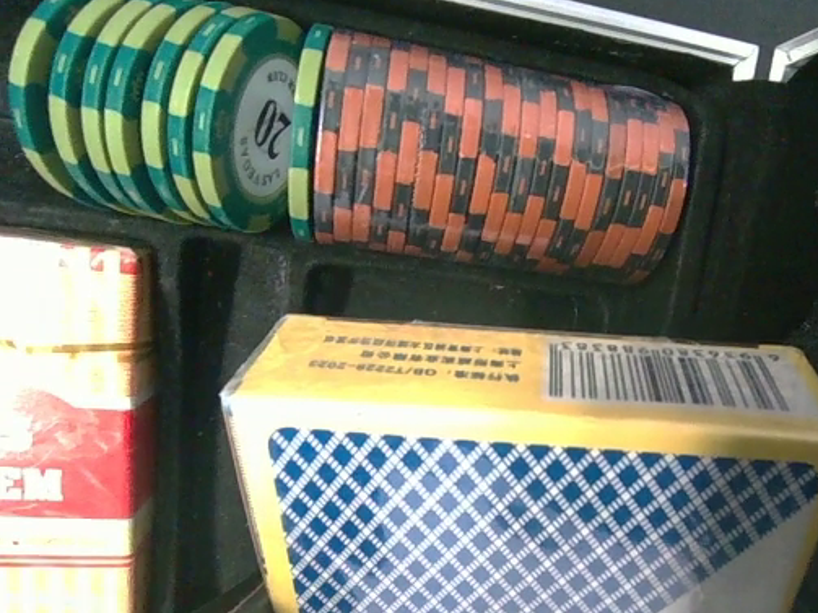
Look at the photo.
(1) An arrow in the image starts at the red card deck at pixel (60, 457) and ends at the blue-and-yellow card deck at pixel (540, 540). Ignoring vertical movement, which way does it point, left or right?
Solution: right
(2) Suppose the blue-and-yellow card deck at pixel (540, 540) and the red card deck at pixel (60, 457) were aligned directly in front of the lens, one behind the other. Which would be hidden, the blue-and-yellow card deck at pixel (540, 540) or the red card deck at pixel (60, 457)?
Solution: the red card deck
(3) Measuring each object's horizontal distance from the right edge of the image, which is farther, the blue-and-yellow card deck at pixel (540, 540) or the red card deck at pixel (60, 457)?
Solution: the red card deck
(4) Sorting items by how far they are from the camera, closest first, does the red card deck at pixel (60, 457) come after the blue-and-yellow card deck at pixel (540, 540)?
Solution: yes
